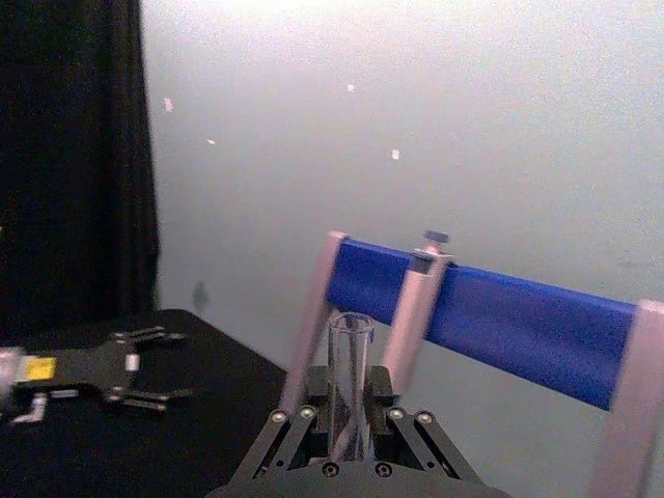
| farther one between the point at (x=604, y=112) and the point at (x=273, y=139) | point at (x=273, y=139) |
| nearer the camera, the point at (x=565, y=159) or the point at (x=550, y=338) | point at (x=550, y=338) |
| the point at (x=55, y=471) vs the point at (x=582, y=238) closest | point at (x=582, y=238) |
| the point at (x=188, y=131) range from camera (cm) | 84.0 |
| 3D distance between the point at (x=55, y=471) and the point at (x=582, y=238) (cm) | 58.5 |
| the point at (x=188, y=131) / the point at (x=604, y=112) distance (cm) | 73.4 |
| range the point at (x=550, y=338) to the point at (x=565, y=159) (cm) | 17.8 |
